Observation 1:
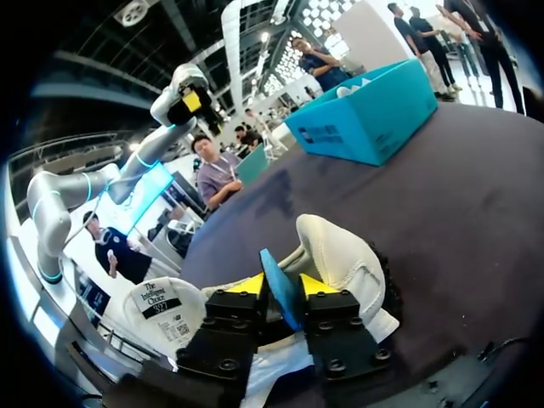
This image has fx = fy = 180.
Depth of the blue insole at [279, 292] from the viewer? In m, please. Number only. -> 0.091
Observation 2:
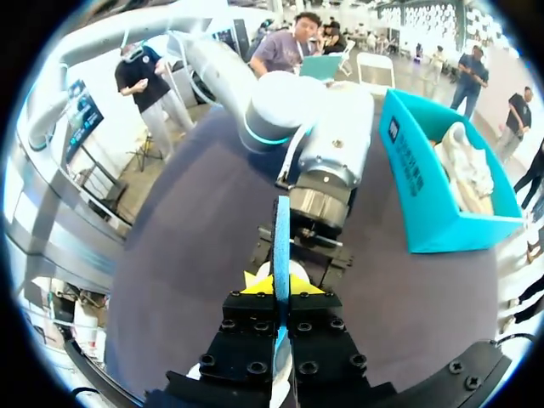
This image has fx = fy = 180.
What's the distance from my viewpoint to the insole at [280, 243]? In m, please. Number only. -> 0.097
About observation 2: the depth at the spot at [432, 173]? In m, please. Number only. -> 0.194
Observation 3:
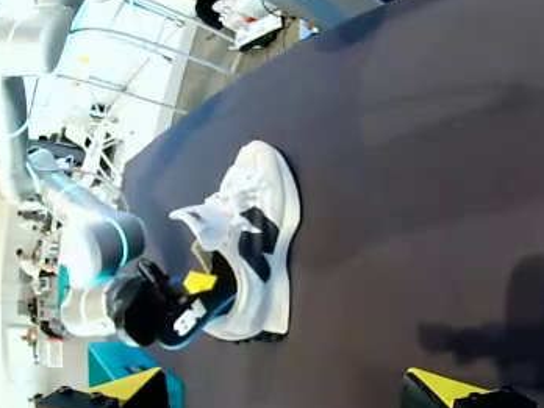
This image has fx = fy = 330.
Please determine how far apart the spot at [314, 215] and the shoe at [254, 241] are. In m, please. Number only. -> 0.088
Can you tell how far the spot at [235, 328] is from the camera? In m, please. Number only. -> 0.398
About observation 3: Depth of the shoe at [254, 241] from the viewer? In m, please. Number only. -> 0.423
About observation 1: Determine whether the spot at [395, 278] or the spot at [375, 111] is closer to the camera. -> spot at [395, 278]
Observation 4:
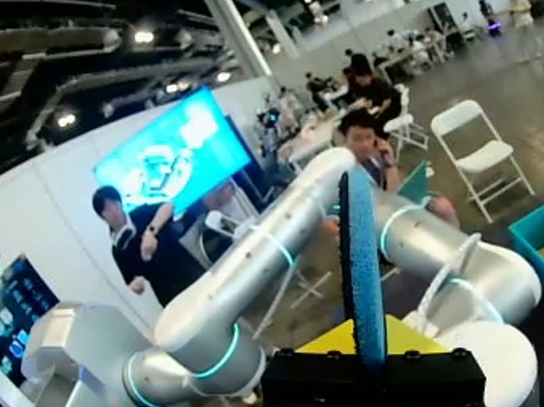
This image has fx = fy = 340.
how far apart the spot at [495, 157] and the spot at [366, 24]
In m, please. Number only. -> 5.748
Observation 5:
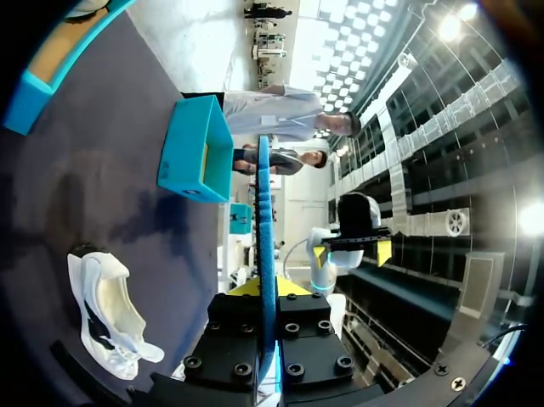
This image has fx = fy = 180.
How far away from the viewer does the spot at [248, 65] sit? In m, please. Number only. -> 4.582
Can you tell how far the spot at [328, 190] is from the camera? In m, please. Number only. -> 7.254
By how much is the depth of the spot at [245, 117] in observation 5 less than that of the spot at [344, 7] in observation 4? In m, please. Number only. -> 5.306
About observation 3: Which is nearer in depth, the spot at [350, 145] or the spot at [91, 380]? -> spot at [350, 145]
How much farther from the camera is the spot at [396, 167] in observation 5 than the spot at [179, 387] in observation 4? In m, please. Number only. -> 3.429
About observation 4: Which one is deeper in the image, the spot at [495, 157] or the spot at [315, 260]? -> spot at [315, 260]
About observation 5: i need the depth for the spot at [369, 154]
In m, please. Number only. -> 5.496
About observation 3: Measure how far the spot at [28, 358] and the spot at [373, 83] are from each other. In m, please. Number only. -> 7.461
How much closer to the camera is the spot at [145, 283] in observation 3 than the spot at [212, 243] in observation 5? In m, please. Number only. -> 0.508
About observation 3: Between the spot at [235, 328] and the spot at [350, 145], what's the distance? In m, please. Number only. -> 0.279
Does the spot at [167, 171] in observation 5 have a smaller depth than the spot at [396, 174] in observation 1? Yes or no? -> no
